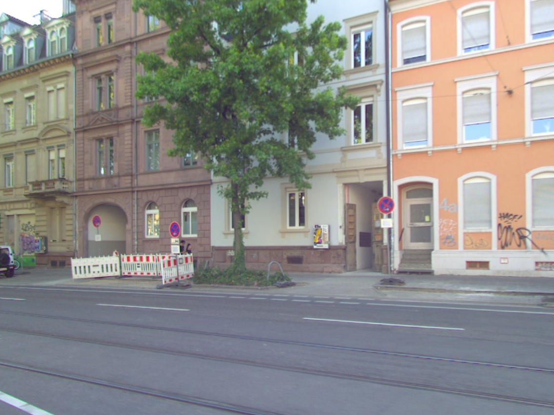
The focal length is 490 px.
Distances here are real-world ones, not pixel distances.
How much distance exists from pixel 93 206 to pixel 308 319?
2219cm

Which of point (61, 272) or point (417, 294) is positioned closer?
point (417, 294)

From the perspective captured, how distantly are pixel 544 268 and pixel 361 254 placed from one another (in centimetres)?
798

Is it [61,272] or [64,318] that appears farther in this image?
[61,272]

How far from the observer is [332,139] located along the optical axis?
1894 cm

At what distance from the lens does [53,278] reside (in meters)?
25.1

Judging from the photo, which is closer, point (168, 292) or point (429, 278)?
point (168, 292)

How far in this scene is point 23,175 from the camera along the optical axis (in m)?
31.9

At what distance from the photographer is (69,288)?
20.0 meters

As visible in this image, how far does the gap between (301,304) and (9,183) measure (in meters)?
28.6

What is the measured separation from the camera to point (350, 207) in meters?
22.1

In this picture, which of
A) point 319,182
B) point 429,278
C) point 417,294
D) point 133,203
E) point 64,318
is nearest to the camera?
point 64,318

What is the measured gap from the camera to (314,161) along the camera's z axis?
873 inches

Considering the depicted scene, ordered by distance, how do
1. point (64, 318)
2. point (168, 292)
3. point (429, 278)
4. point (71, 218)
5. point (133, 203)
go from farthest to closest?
point (71, 218)
point (133, 203)
point (429, 278)
point (168, 292)
point (64, 318)

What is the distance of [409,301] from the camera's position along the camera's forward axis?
13544mm

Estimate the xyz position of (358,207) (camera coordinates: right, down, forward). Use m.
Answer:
(3.85, 0.04, 23.38)

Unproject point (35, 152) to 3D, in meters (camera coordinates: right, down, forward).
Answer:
(-15.74, -3.47, 31.34)

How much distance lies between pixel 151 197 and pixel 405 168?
13711 mm

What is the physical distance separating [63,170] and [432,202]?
24546mm

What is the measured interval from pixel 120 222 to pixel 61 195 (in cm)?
451

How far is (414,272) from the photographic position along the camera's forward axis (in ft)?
63.8

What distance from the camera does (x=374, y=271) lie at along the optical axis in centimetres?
2129

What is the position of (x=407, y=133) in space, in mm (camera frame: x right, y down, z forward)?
(5363, -2925, 20544)
